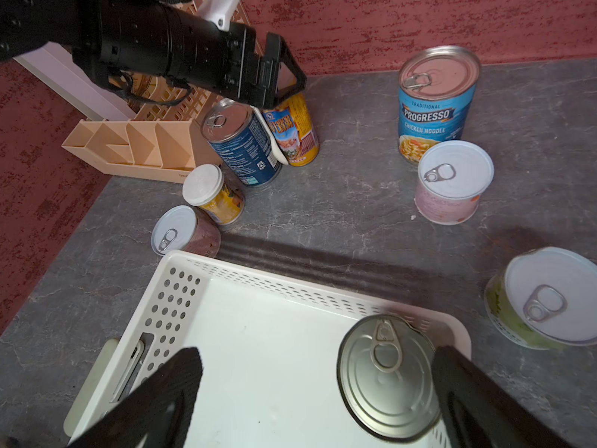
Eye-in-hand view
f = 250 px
[INFO] the point at (259, 192) depth: 43.8 cm
[INFO] further back: the slim yellow can at (295, 131) or the point at (494, 279): the slim yellow can at (295, 131)
[INFO] depth of the table at (346, 201): 37.3 cm
[INFO] the point at (402, 344) observed depth: 18.0 cm
[INFO] true distance the point at (402, 344) to the slim yellow can at (295, 131): 29.8 cm
